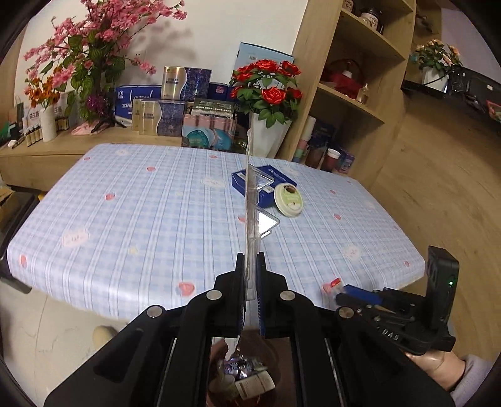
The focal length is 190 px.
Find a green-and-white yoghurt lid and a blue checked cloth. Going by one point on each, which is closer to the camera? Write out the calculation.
Green-and-white yoghurt lid: at (288, 203), depth ~ 45.8 cm
Blue checked cloth: at (141, 219), depth ~ 34.5 cm
Comparison: 34.5 < 45.8
Closer to the camera: blue checked cloth
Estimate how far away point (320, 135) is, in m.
0.992
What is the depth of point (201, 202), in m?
0.436
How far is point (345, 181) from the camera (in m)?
0.804
